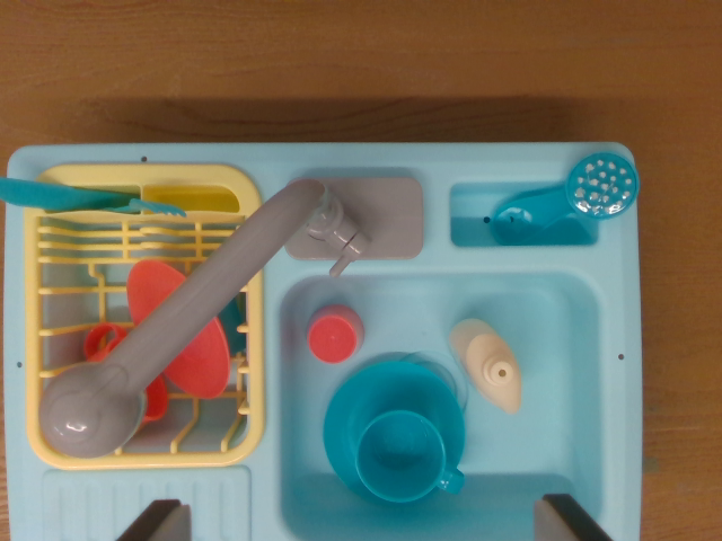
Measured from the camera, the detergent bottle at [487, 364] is 394 mm away.
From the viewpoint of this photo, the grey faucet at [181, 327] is 244 mm away.
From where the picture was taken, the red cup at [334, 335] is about 434 mm away.
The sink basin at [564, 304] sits 487 mm from the camera.
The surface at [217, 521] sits 417 mm from the camera.
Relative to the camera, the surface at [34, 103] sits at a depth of 524 mm.
